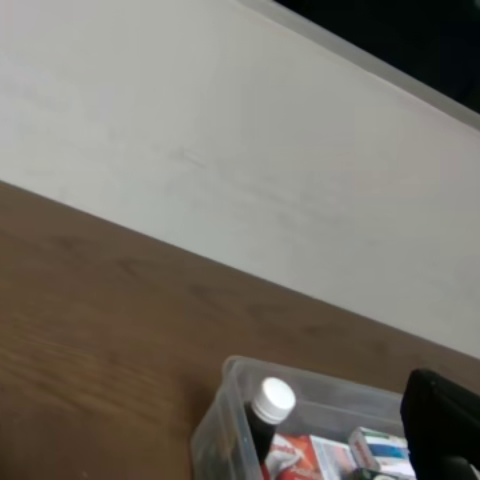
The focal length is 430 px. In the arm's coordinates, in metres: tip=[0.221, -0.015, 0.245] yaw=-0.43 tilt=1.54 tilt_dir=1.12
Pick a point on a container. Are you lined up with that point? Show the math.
Container: at (342, 406)
Spot straight below the gripper: below the image
Offset right in the image ≈ 0.262 m
Offset up in the image ≈ 0.238 m
Image right, in the arm's axes = (cos(yaw), sin(yaw)) = (cos(-0.43), sin(-0.43)) = (0.909, -0.417)
Image up, in the arm's axes = (-sin(yaw), cos(yaw)) = (0.417, 0.909)
Move = offset right × image right + offset up × image up = 0.262 × (0.909, -0.417) + 0.238 × (0.417, 0.909) = (0.337, 0.107) m
Goal = tip + move = (0.221, -0.015) + (0.337, 0.107) = (0.558, 0.092) m
Length of the move = √(0.337² + 0.107²) = 0.354 m
Lined up (within 0.02 m)? 0.354 ≥ 0.02, so no
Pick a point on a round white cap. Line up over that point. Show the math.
Round white cap: at (274, 400)
Spot straight below the gripper: below the image
Offset right in the image ≈ 0.144 m
Offset up in the image ≈ 0.168 m
Image right, in the arm's axes = (cos(yaw), sin(yaw)) = (cos(-0.43), sin(-0.43)) = (0.909, -0.417)
Image up, in the arm's axes = (-sin(yaw), cos(yaw)) = (0.417, 0.909)
Move = offset right × image right + offset up × image up = 0.144 × (0.909, -0.417) + 0.168 × (0.417, 0.909) = (0.201, 0.093) m
Goal = tip + move = (0.221, -0.015) + (0.201, 0.093) = (0.422, 0.078) m
Length of the move = √(0.201² + 0.093²) = 0.221 m
Already lined up (within 0.02 m)? 0.221 ≥ 0.02, so no
